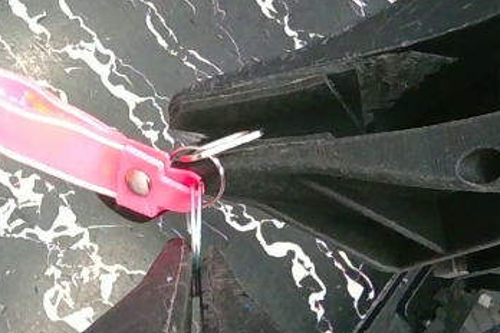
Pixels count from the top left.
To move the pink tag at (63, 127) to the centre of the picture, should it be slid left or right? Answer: Right.
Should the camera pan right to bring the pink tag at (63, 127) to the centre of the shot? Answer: No.
